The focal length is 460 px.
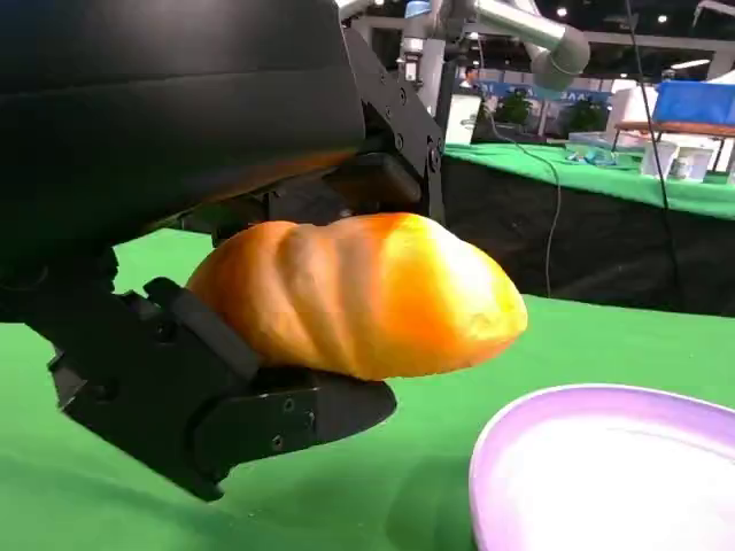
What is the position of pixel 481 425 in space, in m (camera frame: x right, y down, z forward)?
(0.058, 0.081, 0.245)

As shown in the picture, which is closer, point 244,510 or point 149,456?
point 149,456

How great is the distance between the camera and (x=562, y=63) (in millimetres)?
1355

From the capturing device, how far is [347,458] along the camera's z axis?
21.3 centimetres

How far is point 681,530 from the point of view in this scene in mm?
185

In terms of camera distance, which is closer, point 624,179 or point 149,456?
point 149,456

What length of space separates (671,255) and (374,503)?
31.90 inches

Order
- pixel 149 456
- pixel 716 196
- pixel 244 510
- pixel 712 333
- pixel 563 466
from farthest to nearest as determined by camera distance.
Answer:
pixel 716 196 > pixel 712 333 > pixel 563 466 > pixel 244 510 > pixel 149 456

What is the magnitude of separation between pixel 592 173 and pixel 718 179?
23.8cm

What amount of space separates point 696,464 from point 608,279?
675 millimetres

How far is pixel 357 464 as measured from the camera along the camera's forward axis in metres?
0.210

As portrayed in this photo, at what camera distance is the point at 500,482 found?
0.625ft

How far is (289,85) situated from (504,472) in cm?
18.3

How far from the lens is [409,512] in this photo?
18.6cm

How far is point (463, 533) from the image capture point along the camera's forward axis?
179 millimetres

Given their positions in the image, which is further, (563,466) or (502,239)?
(502,239)

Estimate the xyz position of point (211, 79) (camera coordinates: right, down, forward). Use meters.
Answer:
(-0.023, -0.028, 0.064)

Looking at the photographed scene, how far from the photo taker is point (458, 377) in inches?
11.37

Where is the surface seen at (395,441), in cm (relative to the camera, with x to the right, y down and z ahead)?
(1.1, 8.3, 22.7)

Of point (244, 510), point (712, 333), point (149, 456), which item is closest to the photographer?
point (149, 456)

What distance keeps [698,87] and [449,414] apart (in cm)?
90.4

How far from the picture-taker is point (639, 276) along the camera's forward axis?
32.08 inches

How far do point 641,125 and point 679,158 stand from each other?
0.820 feet
